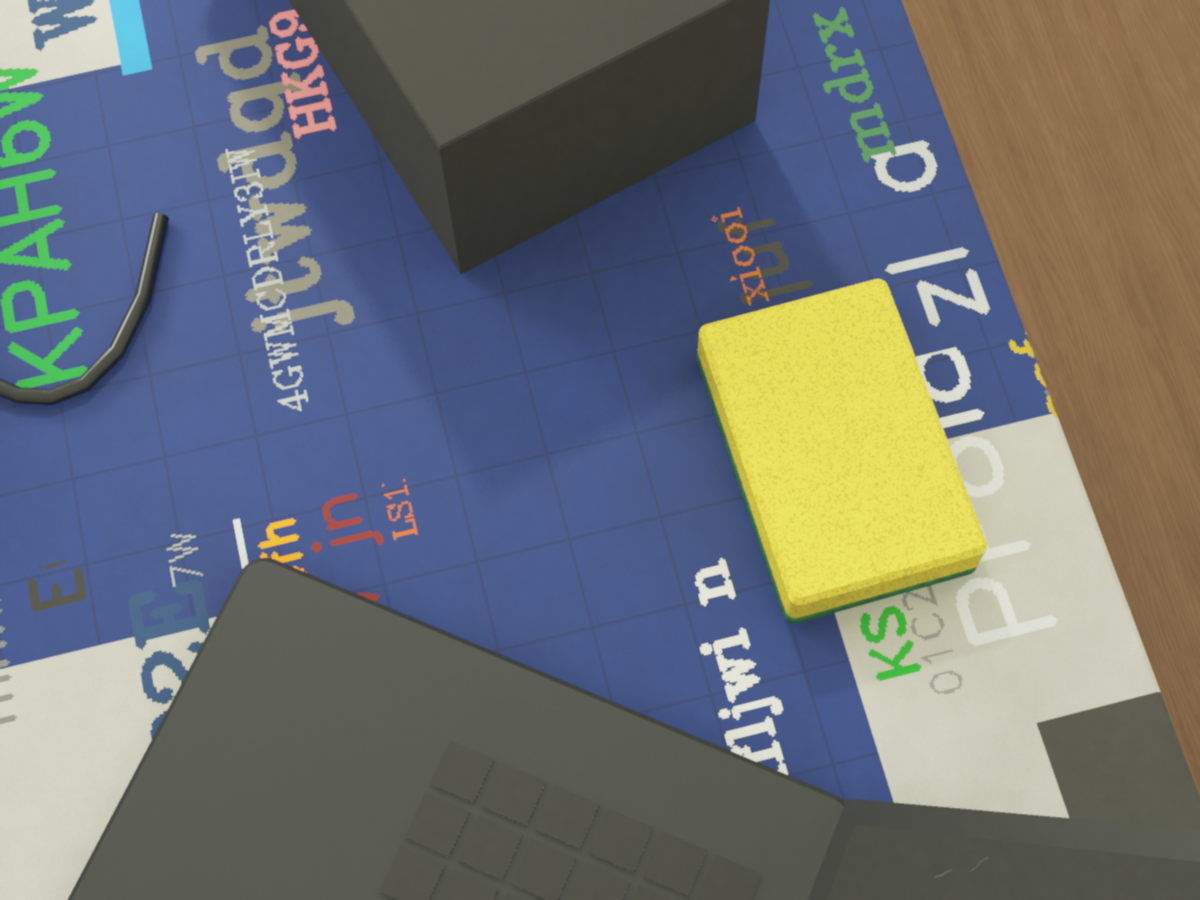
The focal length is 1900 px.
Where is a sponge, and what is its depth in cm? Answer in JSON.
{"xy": [838, 451], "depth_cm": 65.5}
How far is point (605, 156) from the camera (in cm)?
69.2
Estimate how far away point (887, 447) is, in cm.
65.5
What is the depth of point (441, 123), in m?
0.629
